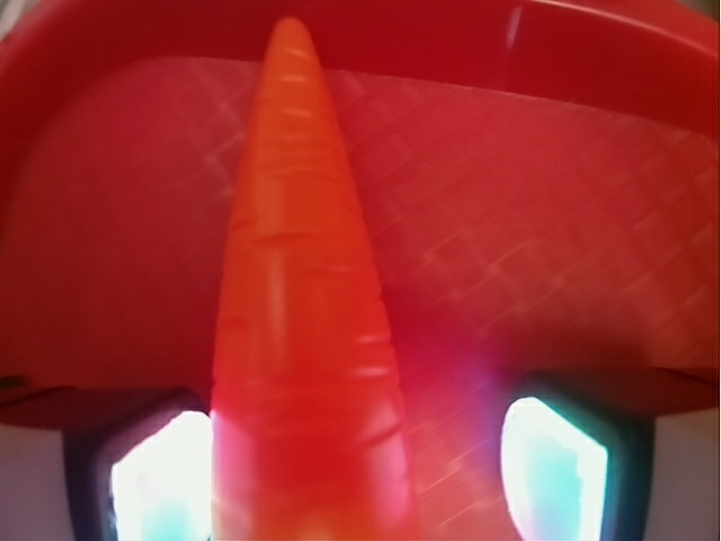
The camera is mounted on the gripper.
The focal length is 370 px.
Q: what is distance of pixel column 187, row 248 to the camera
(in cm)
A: That's 8.2 centimetres.
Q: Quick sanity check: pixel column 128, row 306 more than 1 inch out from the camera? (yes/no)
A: yes
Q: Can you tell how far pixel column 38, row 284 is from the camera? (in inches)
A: 3.4 inches from the camera.
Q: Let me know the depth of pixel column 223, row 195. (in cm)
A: That's 8.2 centimetres.
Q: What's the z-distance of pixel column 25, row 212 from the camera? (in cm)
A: Approximately 8.6 centimetres.
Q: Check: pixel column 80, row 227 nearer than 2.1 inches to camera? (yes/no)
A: no
